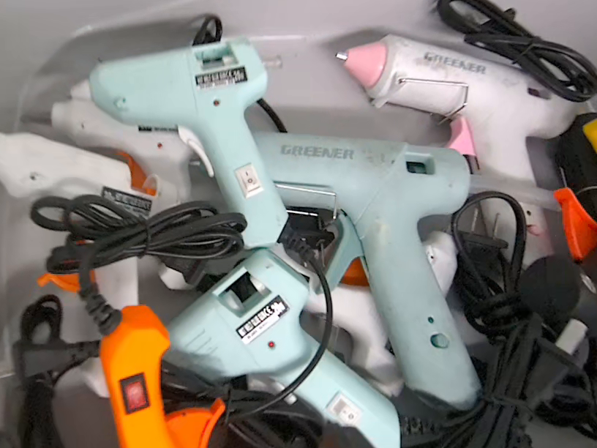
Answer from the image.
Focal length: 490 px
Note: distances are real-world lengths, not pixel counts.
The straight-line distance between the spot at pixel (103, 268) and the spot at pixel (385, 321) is 15.9 cm.
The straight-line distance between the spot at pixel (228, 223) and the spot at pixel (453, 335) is 13.7 cm.
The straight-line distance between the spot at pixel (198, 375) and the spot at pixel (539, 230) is 23.9 cm.
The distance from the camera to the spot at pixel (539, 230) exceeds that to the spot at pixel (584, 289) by 5.9 cm.
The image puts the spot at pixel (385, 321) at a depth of 30.4 cm.
